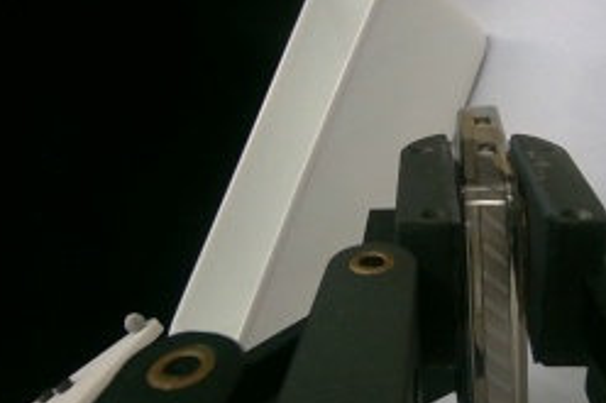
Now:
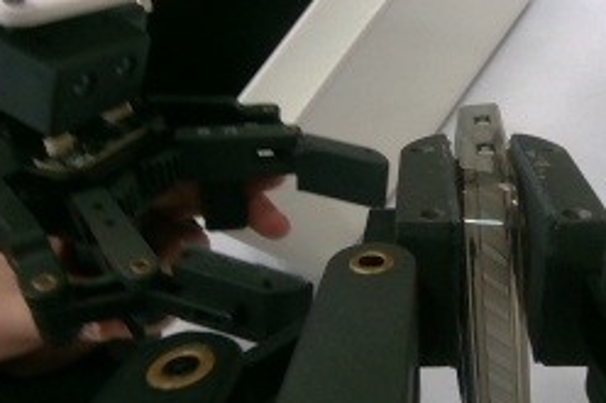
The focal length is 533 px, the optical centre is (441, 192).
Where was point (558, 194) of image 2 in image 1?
on the gripper
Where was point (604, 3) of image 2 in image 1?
[567, 42]
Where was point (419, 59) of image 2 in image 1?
[384, 156]
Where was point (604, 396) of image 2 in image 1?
on the gripper
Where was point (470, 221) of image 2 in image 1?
moved
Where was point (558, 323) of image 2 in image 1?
on the gripper
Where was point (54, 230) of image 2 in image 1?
out of view
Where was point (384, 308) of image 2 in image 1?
on the gripper
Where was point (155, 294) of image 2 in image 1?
out of view
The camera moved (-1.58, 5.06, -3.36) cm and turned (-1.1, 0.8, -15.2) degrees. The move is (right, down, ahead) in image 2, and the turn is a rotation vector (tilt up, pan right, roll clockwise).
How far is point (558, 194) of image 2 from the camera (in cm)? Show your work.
Same point in image 1: it moves with the camera, so can't triangulate
Depth ≈ 8.4 cm
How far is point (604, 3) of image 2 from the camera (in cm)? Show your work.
Same point in image 1: (567, 42)
Lens distortion: small
With the camera's turn undone = (567, 42) rotated by (1.1, -0.8, 15.2) degrees = (596, 69)
Parallax in y = 69 - 3 = 66 px
Pixels from centre = 69 - 192 = -123 px
Depth = (focal length · move down - pixels from centre · move ahead) / parallax = (533 · 5.06 - (-123) · (-3.36)) / 66 = (2696.98 - 413.28) / 66 = 2283.7 / 66 = 34.6 cm
